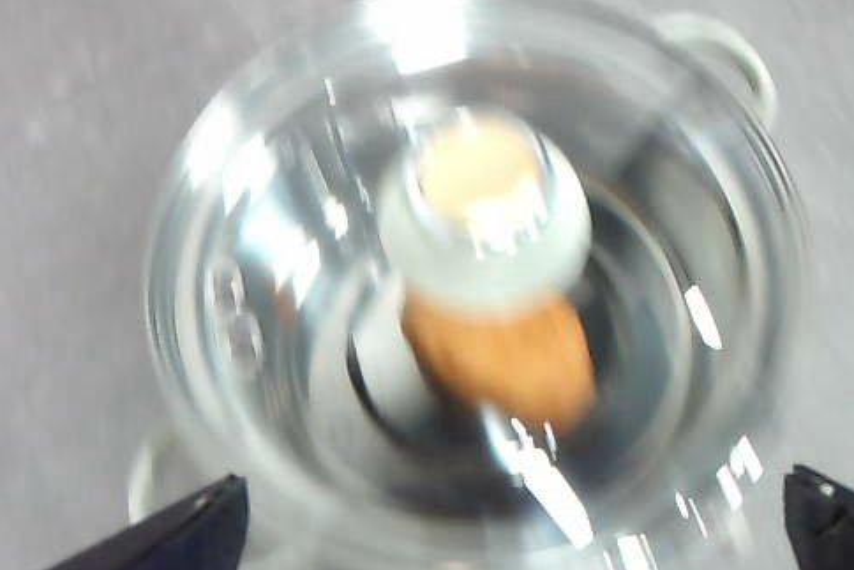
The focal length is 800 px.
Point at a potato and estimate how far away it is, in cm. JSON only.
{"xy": [501, 357], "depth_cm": 33.7}
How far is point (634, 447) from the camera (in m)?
0.375
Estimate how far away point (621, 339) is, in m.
0.401
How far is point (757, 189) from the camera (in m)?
0.317
